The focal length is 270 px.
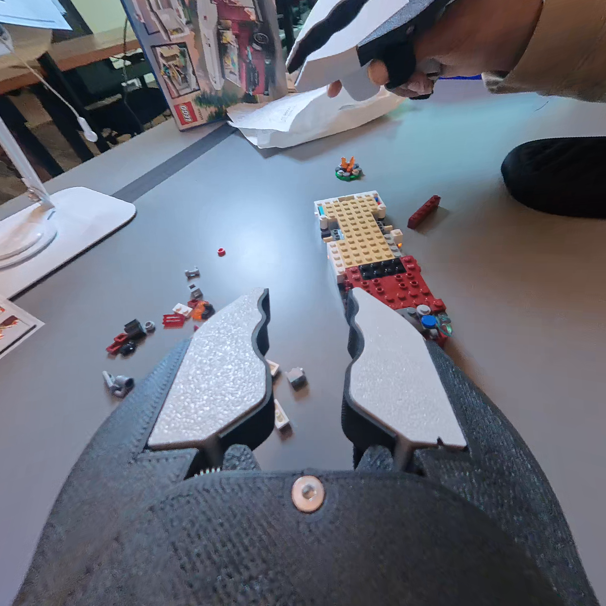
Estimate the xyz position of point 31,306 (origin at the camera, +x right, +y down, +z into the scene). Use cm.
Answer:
(-25.0, 0.4, 25.6)

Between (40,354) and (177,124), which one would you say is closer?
(40,354)

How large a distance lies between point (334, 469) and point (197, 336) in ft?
0.352

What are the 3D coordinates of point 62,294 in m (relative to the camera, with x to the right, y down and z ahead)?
(-0.227, -0.007, 0.261)

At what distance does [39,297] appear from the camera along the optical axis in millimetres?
262

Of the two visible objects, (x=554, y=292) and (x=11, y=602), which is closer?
(x=11, y=602)

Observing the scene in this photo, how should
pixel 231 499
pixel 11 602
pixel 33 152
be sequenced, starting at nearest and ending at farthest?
1. pixel 231 499
2. pixel 11 602
3. pixel 33 152

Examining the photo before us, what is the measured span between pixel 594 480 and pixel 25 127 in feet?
7.100

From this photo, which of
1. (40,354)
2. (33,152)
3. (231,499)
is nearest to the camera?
(231,499)

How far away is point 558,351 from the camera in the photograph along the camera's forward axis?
16.8 cm

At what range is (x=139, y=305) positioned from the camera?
0.241 m

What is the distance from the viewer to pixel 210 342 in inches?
3.60

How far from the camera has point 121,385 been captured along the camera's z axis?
18.6 cm

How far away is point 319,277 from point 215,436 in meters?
0.184

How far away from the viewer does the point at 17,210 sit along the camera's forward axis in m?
0.381

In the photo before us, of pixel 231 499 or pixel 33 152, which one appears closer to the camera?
pixel 231 499

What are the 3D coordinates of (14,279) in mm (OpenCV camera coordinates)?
(-287, -22, 278)

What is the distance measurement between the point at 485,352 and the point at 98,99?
2.105m

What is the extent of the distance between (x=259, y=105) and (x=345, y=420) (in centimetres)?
60.0

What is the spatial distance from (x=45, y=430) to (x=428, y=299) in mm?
263

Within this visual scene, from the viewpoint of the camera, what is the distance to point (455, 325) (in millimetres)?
189

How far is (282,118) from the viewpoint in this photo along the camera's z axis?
38.2 cm

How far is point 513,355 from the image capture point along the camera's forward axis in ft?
0.558
